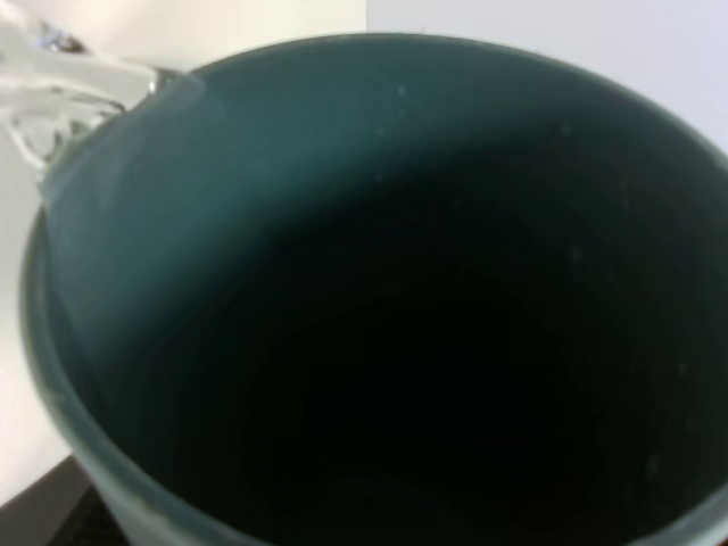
**From this vantage point, how far off is the surface at x=89, y=21 (millimeters)? No need to be exact. Leave out the unit.**
300

**Is the camera more than 700 mm away from the surface at x=204, y=31? Write 1 for yes and 0 for no.**
0

**Please report the distance between the lens and the surface at x=184, y=36. Use millimeters. No need to be exact. Leave out the unit.**
361

